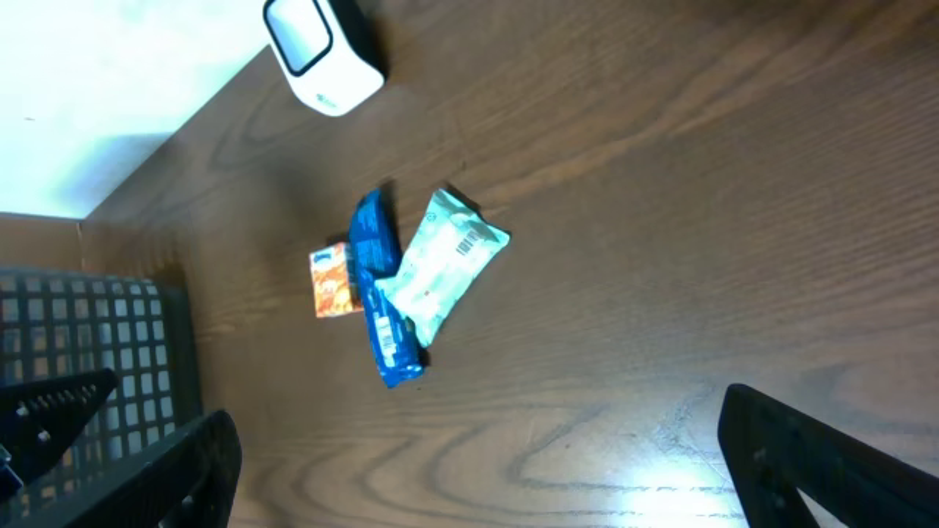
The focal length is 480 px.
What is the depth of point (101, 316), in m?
0.619
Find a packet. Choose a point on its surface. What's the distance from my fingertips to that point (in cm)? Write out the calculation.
Where the fingertips would meet: at (464, 436), depth ≈ 9.5 cm
Packet: at (458, 242), depth ≈ 41.7 cm
Forward = object depth - fingertip depth = 41.7 - 9.5 = 32.2 cm
Right of the fingertips ≈ -0.6 cm
Down from the fingertips ≈ -5.2 cm
Straight-line distance = √(forward² + right² + down²) = √(32.2² + (-0.6)² + (-5.2)²) = 32.6 cm
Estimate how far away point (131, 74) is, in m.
0.628
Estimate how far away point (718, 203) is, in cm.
33.2
